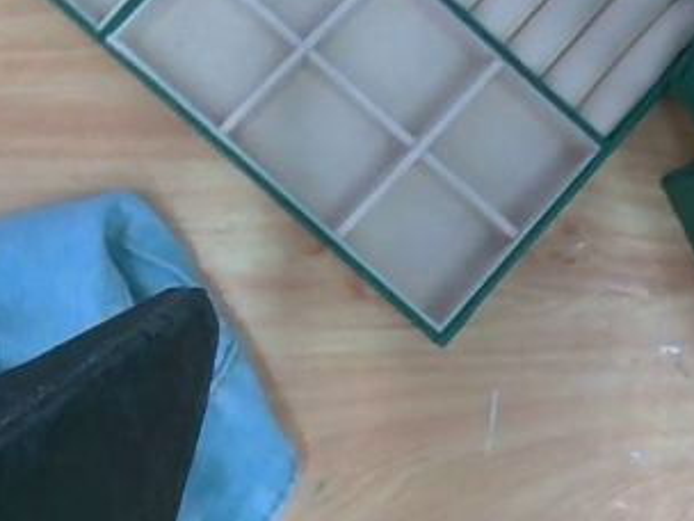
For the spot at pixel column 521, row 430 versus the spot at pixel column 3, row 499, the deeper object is the spot at pixel column 521, row 430.
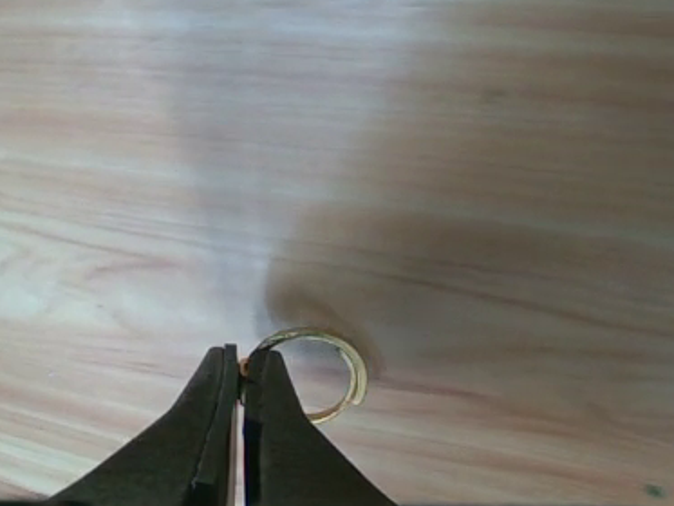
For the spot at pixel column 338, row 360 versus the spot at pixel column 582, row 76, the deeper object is the spot at pixel column 338, row 360.
